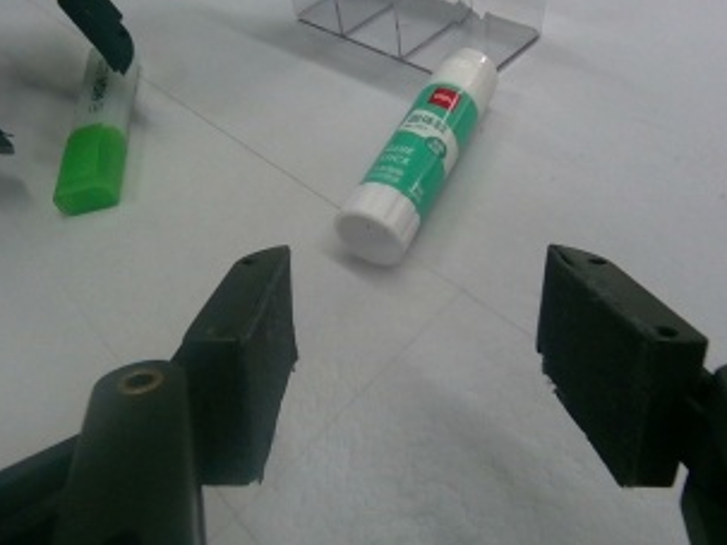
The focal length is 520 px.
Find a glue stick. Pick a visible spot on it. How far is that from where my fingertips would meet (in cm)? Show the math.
Where the fingertips would meet: at (411, 286), depth ≈ 11.2 cm
Glue stick: at (387, 205), depth ≈ 16.4 cm
Forward = object depth - fingertip depth = 16.4 - 11.2 = 5.2 cm
Right of the fingertips ≈ -0.4 cm
Down from the fingertips ≈ -2.2 cm
Distance = √(forward² + right² + down²) = √(5.2² + (-0.4)² + (-2.2)²) = 5.7 cm
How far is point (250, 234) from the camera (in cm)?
19.7
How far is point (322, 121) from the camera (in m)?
0.234
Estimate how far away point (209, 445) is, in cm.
7.2
